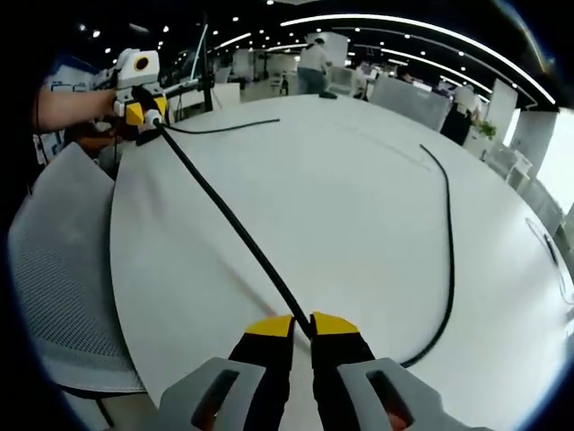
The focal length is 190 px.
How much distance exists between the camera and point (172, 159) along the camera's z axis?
325 mm

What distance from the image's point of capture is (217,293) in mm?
150

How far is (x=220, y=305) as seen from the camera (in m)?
0.142

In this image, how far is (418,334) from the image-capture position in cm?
12.2

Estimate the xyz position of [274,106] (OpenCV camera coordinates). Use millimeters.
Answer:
(-73, -441, 621)

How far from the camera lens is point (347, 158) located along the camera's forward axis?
0.329 m

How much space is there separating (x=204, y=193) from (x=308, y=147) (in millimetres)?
217

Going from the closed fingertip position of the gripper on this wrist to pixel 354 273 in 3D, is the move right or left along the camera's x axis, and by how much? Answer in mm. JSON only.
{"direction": "right", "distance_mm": 53}

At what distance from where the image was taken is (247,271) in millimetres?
167

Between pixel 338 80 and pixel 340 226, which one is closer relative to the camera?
pixel 340 226

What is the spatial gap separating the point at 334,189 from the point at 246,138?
24.8 cm

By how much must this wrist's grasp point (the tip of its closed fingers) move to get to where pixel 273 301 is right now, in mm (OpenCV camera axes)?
(-22, 4, 23)

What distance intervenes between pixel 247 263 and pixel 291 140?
11.57 inches

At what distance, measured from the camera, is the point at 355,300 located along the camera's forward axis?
0.494 ft

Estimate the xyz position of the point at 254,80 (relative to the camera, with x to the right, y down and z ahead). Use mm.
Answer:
(-1185, -4217, 4380)

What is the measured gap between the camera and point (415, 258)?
181 mm

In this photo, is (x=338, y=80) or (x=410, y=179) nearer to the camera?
(x=410, y=179)

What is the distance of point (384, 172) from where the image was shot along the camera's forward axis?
30.2 cm

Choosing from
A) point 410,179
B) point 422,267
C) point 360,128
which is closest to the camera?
point 422,267

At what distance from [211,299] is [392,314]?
16.1 cm

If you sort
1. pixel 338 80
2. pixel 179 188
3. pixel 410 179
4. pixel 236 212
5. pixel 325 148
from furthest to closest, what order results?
pixel 338 80 → pixel 325 148 → pixel 410 179 → pixel 179 188 → pixel 236 212

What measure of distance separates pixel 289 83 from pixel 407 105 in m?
3.940

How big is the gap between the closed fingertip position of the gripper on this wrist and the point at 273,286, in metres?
0.040

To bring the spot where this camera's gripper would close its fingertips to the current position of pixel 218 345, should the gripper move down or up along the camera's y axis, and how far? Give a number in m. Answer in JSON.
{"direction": "down", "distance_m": 0.034}

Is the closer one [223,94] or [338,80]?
[223,94]

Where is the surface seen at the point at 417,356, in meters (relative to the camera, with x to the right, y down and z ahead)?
(0.107, 0.116, 0.107)

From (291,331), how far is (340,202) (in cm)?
18.7
